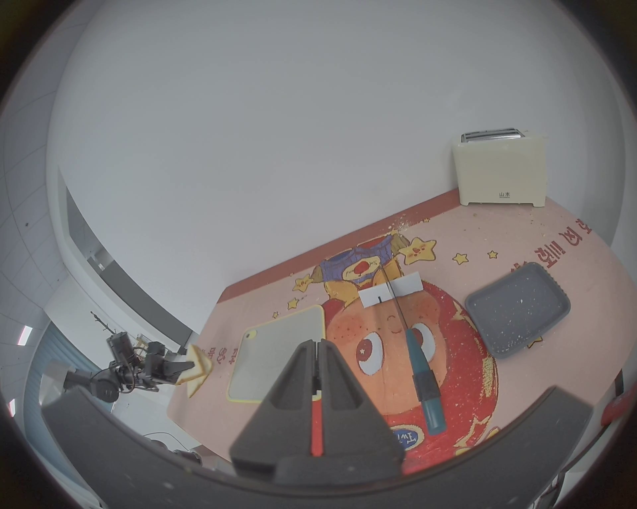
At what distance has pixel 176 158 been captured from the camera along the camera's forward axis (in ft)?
1.440

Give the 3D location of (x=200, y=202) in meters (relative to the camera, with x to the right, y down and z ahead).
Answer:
(-0.424, -0.188, 0.535)

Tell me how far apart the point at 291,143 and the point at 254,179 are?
0.155 meters

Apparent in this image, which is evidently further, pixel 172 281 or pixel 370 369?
pixel 172 281

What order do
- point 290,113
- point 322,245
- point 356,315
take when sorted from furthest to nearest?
1. point 322,245
2. point 290,113
3. point 356,315

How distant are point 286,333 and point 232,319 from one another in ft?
0.928

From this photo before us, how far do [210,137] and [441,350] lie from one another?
2.387ft

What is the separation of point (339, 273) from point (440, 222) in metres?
0.290

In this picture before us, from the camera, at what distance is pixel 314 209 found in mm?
521

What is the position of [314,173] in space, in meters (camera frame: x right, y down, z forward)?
(-0.012, -0.229, 0.456)

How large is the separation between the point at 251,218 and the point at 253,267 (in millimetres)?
227

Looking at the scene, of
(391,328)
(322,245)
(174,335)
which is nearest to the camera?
(391,328)

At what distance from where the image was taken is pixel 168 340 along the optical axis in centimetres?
183.7

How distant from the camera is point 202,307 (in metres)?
0.947

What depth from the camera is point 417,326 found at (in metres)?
0.238

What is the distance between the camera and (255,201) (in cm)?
51.9

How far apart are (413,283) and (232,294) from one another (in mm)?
678

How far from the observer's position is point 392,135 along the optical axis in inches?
14.60

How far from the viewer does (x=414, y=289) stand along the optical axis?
282 mm

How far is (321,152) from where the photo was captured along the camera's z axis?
420 millimetres

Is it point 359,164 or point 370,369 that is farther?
point 359,164

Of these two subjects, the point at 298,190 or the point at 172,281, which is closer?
the point at 298,190

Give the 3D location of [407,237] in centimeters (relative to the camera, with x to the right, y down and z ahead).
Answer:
(22.3, -4.3, 39.9)
